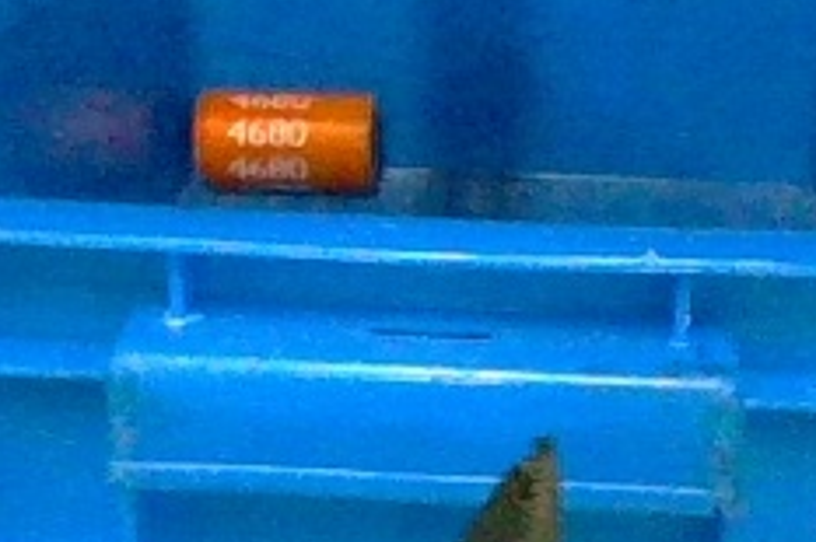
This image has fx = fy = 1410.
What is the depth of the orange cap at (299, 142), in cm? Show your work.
Actual span ≈ 7.6 cm
Edges: (194, 139), (376, 145)
Span in the image = √((376 - 194)² + (145 - 139)²) = 182 px
Depth = focal length · actual span / span in the image = 1410 · 7.6 / 182 = 58.9 cm
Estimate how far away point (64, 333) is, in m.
0.236
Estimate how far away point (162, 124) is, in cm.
58.7
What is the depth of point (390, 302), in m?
0.231
